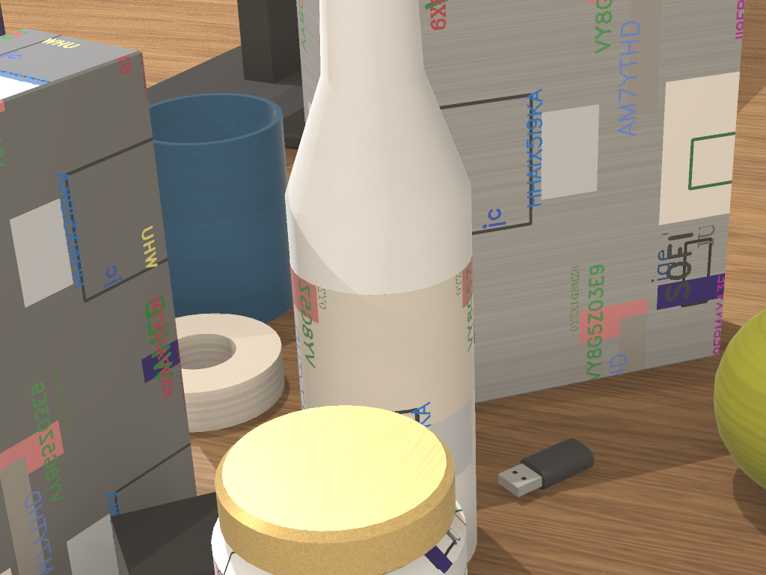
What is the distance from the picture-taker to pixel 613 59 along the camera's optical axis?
0.541 meters

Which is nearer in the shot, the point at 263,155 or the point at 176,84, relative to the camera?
the point at 263,155

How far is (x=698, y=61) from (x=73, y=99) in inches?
10.10

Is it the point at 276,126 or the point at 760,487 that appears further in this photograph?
the point at 276,126

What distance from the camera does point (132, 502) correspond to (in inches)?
19.29

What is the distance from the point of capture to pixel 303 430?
1.177 ft

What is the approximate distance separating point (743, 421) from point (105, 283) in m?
0.227

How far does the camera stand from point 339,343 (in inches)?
17.37

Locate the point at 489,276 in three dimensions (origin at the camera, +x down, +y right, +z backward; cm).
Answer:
(-0.4, 4.3, -56.6)

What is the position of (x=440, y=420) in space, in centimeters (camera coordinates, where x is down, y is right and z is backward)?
(4.4, 1.9, -45.6)

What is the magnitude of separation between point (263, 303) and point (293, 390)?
0.067m

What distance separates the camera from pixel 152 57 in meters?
1.072

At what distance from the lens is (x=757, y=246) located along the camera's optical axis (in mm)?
718

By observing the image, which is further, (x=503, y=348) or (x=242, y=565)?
(x=503, y=348)

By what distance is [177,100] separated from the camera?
675mm

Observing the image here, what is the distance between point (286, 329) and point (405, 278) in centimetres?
23.7

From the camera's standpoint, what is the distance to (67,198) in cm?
43.2
